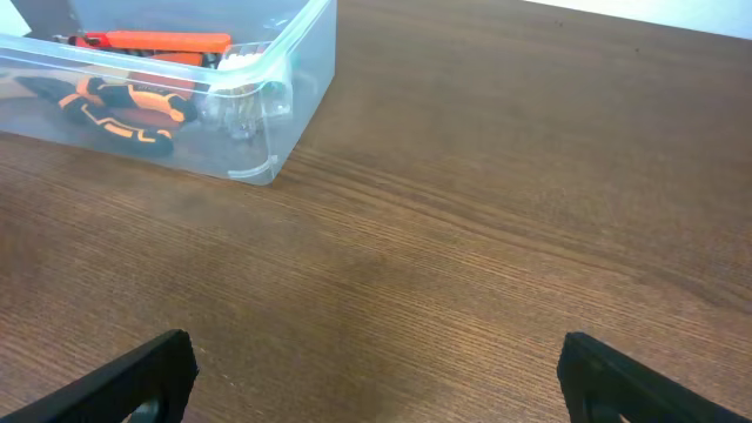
[request] What up/down adjustment of the end effector, in its own frame, centers it on the orange bar?
[reply] 6.9 cm up
[request] left or right to line up w/ the orange bar?
[reply] left
[request] how far in front of the tool tip is the orange bar, along the approach
[reply] 33.5 cm
